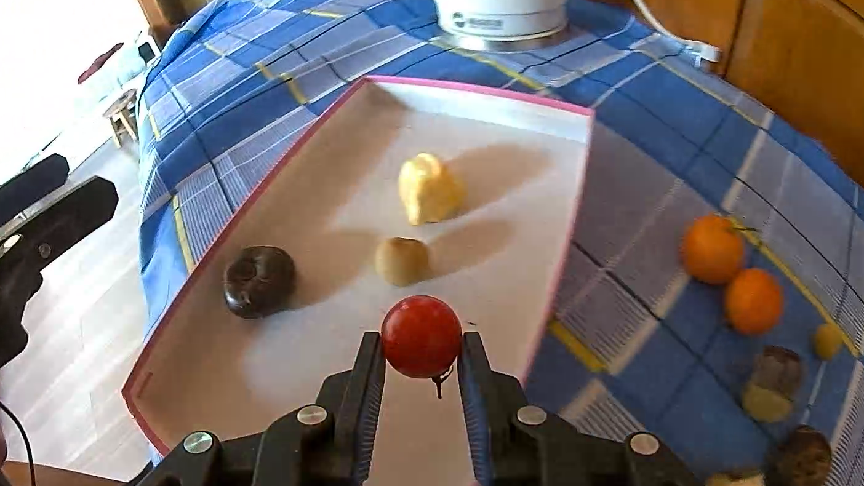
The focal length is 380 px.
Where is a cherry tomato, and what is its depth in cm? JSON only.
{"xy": [421, 336], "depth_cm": 11.0}
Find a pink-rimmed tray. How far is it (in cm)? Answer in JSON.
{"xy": [478, 97], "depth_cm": 26.8}
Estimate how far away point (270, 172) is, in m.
0.239
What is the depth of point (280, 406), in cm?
17.4
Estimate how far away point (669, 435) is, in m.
0.139
